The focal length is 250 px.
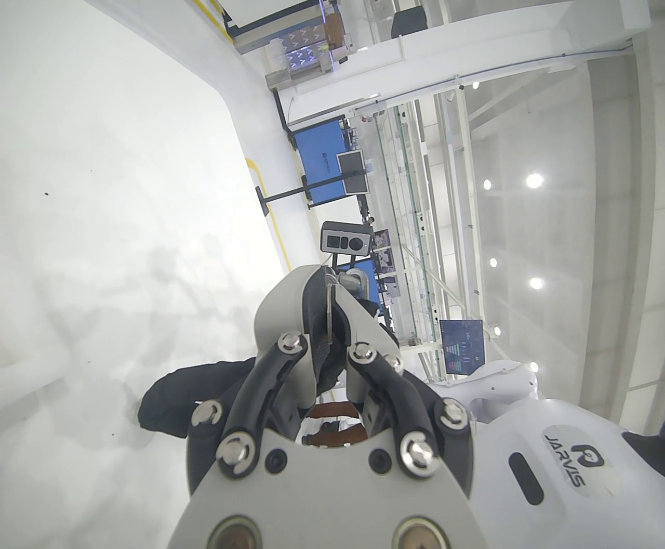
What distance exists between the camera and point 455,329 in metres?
2.912

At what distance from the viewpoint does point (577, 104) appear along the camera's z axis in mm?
2526

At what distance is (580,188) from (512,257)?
1.482 metres

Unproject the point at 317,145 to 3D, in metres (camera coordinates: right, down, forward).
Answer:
(-0.103, -2.105, 3.778)

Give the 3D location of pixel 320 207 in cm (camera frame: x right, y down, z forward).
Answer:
(-6.0, -126.9, 423.6)

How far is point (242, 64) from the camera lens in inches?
107.71

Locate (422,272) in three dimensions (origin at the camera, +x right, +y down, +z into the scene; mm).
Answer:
(2089, -214, 5270)

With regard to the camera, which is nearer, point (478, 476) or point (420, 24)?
point (478, 476)

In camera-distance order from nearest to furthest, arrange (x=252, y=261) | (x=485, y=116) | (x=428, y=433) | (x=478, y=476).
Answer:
(x=428, y=433) < (x=478, y=476) < (x=252, y=261) < (x=485, y=116)

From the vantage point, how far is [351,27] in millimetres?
3595

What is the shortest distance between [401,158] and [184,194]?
5079mm

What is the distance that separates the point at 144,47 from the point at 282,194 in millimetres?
2111

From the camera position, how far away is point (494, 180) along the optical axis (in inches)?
157.19

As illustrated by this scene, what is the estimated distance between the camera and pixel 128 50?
314 mm

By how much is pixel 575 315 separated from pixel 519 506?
436.5cm

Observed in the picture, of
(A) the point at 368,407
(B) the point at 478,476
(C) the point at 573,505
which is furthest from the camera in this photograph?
(B) the point at 478,476

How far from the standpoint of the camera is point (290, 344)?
0.089 m

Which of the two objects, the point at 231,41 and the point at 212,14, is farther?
the point at 231,41

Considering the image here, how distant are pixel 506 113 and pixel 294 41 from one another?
3.127 meters

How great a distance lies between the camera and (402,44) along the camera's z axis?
2952 mm

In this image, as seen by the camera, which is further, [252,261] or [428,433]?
[252,261]

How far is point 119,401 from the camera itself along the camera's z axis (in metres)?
0.229

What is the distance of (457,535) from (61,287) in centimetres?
30.1
